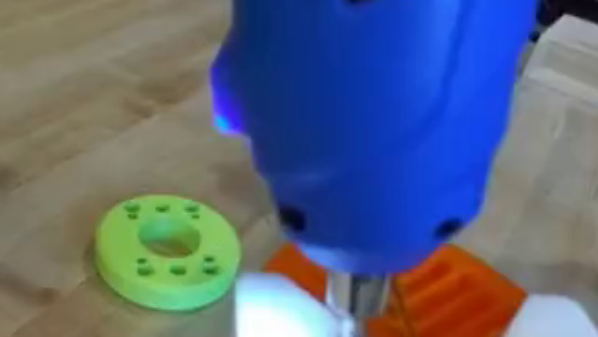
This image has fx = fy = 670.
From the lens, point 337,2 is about 118mm away.
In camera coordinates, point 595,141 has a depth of 714mm.
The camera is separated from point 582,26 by 843mm.
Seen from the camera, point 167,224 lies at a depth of 413mm.
